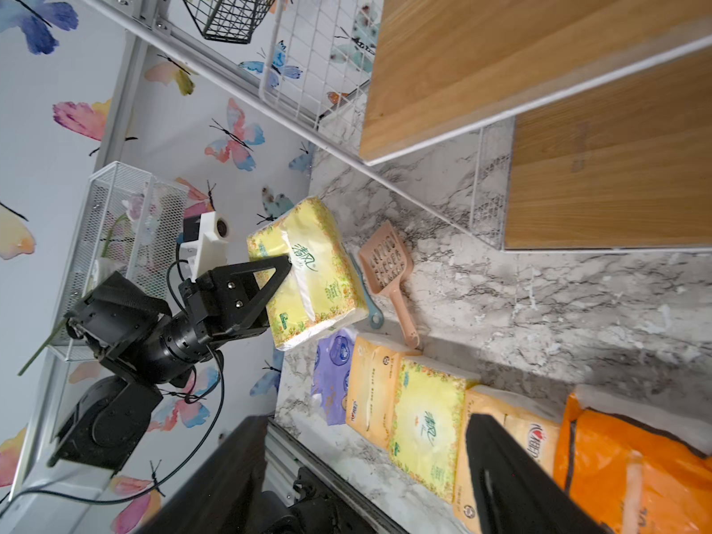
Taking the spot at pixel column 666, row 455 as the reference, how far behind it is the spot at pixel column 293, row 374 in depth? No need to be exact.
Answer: 47cm.
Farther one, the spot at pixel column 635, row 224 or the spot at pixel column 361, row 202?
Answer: The spot at pixel column 361, row 202.
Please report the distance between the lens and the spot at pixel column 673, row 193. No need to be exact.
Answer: 25cm.
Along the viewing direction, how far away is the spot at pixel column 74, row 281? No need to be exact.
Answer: 48cm.
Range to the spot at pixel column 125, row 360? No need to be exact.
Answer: 30cm.
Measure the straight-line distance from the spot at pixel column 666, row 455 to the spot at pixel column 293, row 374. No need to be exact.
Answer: 59cm.
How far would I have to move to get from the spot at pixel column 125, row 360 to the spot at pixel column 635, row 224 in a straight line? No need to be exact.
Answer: 50cm.
